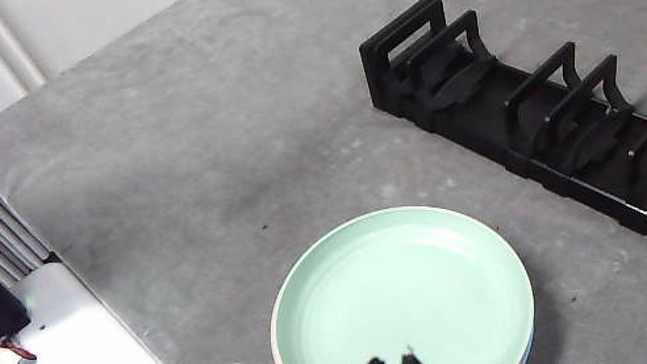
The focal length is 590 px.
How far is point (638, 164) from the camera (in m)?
0.473
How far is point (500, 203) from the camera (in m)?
0.551
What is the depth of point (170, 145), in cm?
69.9
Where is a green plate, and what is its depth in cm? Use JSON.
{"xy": [422, 281], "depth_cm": 49.4}
